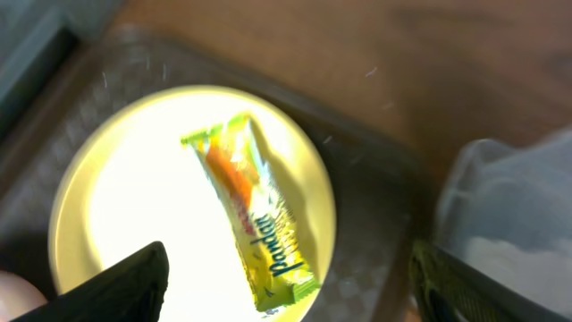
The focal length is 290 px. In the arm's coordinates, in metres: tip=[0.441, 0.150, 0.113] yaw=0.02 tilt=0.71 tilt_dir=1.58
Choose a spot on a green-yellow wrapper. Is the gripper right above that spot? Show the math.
Green-yellow wrapper: at (282, 281)
Going straight down, the gripper lands at: (282, 255)
Gap right in the picture ≈ 0.000 m
Gap up in the picture ≈ -0.015 m
Picture right, in the arm's axes = (cos(yaw), sin(yaw)) = (cos(0.02), sin(0.02)) = (1.000, 0.020)
Picture up, in the arm's axes = (-sin(yaw), cos(yaw)) = (-0.020, 1.000)
Move = gap right * picture right + gap up * picture up = 0.000 * (1.000, 0.020) + (-0.015) * (-0.020, 1.000) = (0.000, -0.015) m
Target = tip + move = (0.441, 0.150) + (0.000, -0.015) = (0.441, 0.135) m
Length of the move = sqrt(0.000^2 + (-0.015)^2) = 0.015 m
Lined up (within 0.02 m)? 0.015 < 0.02, so yes
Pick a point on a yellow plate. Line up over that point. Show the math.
Yellow plate: at (121, 153)
Going straight down, the gripper lands at: (282, 255)
Gap right in the picture ≈ -0.119 m
Gap up in the picture ≈ 0.070 m
Picture right, in the arm's axes = (cos(yaw), sin(yaw)) = (cos(0.02), sin(0.02)) = (1.000, 0.020)
Picture up, in the arm's axes = (-sin(yaw), cos(yaw)) = (-0.020, 1.000)
Move = gap right * picture right + gap up * picture up = -0.119 * (1.000, 0.020) + 0.070 * (-0.020, 1.000) = (-0.120, 0.068) m
Target = tip + move = (0.441, 0.150) + (-0.120, 0.068) = (0.321, 0.218) m
Length of the move = sqrt((-0.120)^2 + 0.068^2) = 0.138 m
Lined up before the move (within 0.02 m)? 0.138 >= 0.02, so no
